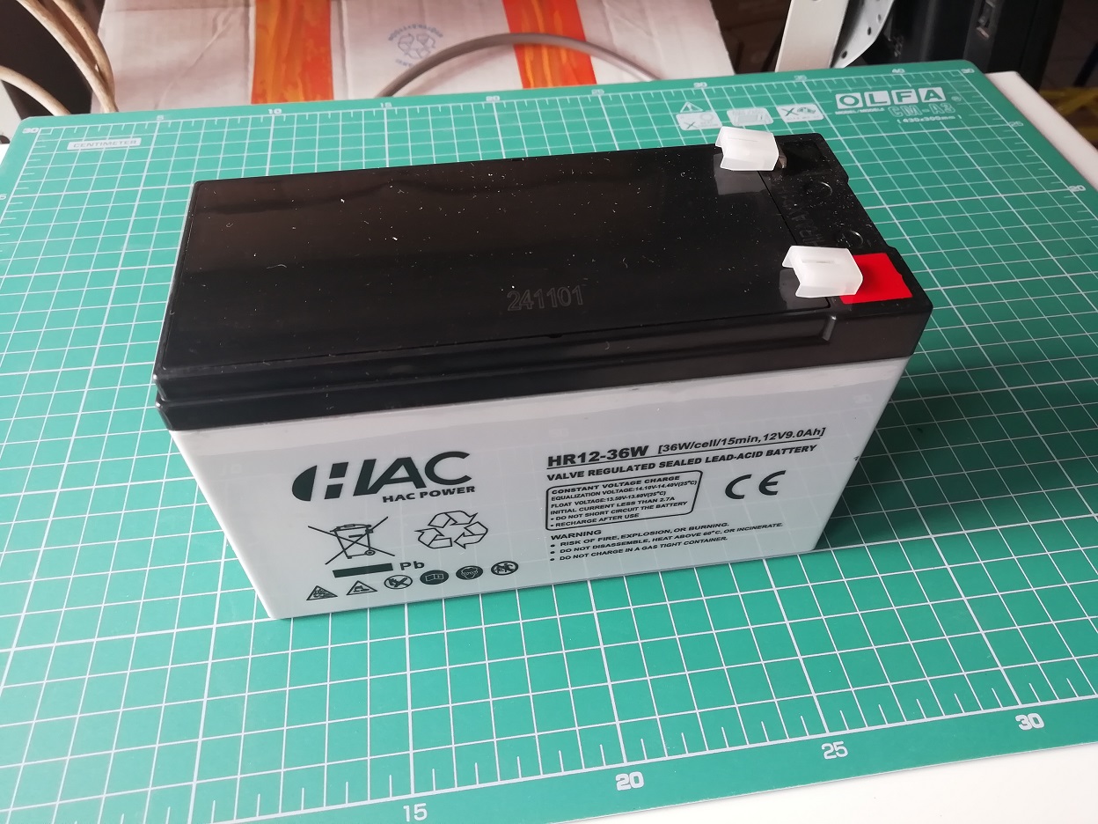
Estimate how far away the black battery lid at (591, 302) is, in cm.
18.0
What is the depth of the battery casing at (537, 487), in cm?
21.5
